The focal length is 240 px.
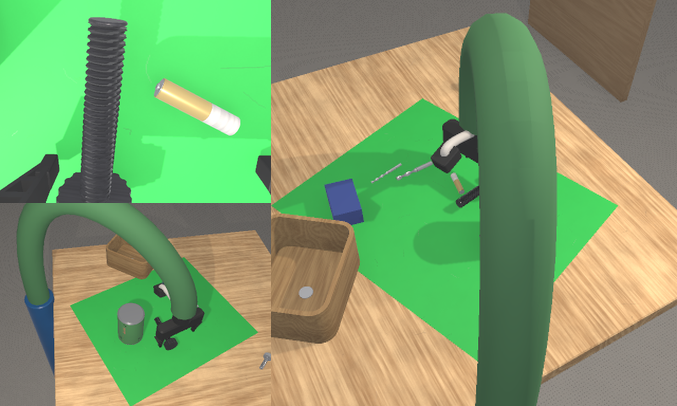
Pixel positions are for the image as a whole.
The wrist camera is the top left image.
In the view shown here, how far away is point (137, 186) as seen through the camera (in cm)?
14.9

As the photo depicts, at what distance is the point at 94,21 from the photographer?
84 mm

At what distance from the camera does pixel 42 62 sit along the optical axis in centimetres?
11.7

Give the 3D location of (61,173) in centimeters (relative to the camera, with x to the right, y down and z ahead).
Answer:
(-4.5, 4.3, 14.7)

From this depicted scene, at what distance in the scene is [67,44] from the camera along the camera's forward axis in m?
0.11

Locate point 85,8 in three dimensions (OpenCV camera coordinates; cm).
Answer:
(-2.3, -4.3, 10.6)

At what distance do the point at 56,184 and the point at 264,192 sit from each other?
12.6 centimetres

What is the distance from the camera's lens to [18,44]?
0.373 ft

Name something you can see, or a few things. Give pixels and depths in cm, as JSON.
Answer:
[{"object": "battery", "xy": [196, 107], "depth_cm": 11.4}, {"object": "bolt", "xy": [98, 139], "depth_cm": 10.5}]

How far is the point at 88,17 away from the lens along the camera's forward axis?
0.353ft

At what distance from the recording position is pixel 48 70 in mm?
119

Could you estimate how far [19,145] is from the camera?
13.9 centimetres
